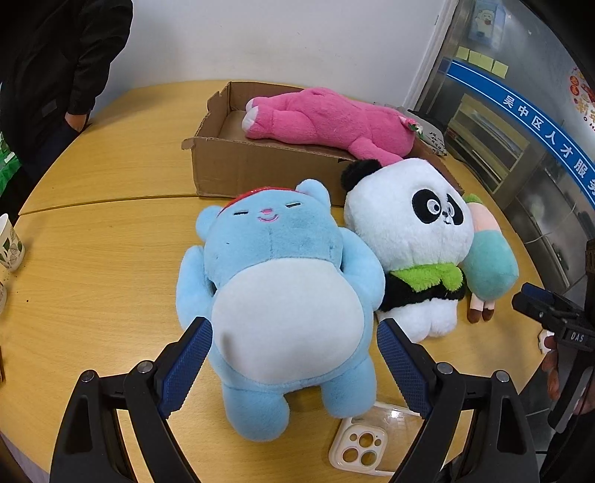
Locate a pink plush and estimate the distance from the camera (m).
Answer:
[327,119], 0.352 m

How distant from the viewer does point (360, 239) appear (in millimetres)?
213

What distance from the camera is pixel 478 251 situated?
258mm

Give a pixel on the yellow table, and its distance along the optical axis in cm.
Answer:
(104, 260), 20.1 cm

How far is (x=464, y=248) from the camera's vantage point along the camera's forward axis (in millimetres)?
203

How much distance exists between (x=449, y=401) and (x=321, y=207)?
0.16 meters

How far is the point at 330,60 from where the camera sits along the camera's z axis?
2.242ft

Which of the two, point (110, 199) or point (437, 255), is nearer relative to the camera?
point (437, 255)

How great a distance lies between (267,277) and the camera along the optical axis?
0.14 m

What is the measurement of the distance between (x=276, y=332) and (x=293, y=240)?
0.209 ft

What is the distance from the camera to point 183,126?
393 millimetres

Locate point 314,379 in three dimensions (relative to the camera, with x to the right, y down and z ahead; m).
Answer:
(0.013, 0.082, 0.137)

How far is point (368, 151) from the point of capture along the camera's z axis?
0.38 metres

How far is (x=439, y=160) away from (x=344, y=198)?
26.7 cm

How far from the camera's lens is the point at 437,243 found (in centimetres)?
19.1

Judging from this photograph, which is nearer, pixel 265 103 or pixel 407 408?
pixel 407 408

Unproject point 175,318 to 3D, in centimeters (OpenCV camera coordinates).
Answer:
(-11.2, 5.8, 19.2)

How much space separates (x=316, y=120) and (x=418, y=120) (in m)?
0.62
